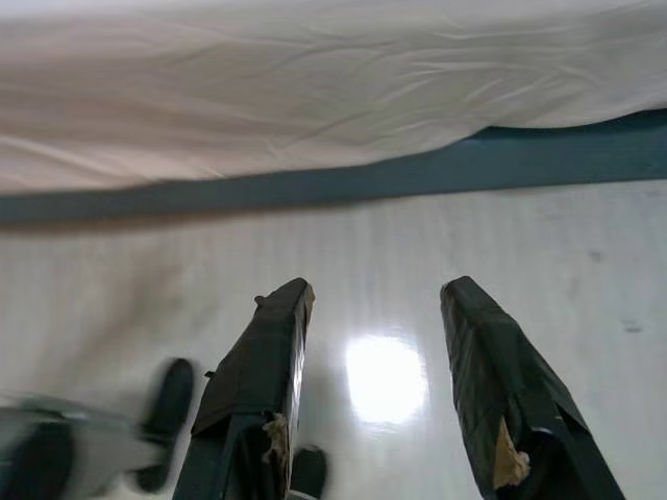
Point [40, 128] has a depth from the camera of 50.0 centimeters.
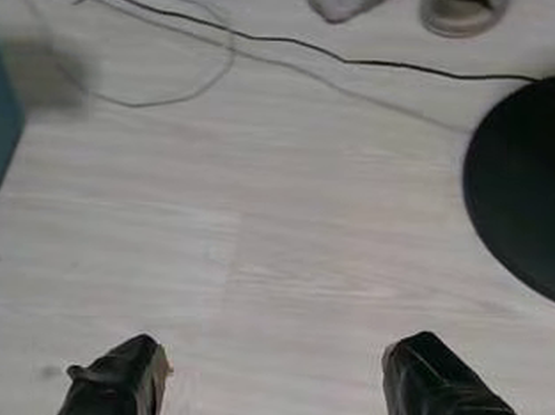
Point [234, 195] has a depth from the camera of 88.3 centimeters.
